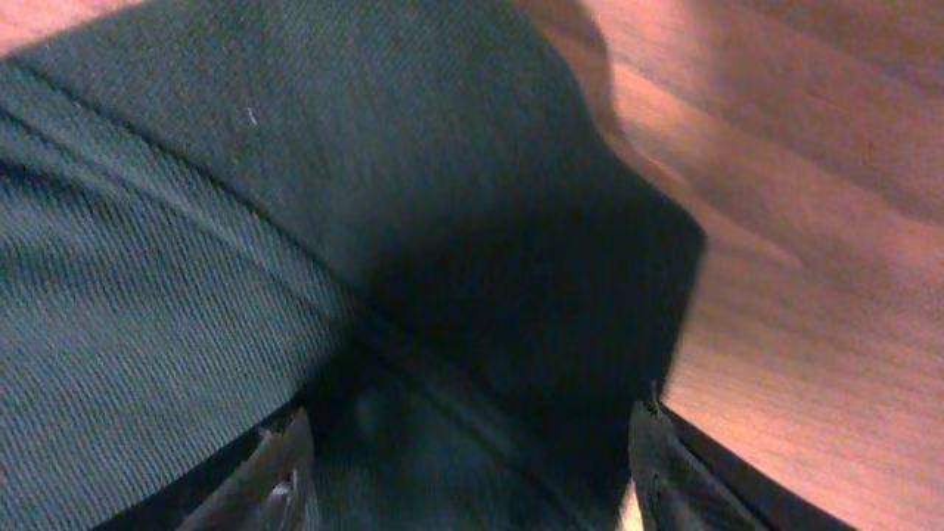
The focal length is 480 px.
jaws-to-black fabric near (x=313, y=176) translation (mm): left: 39, then up: 41, then forward: 45
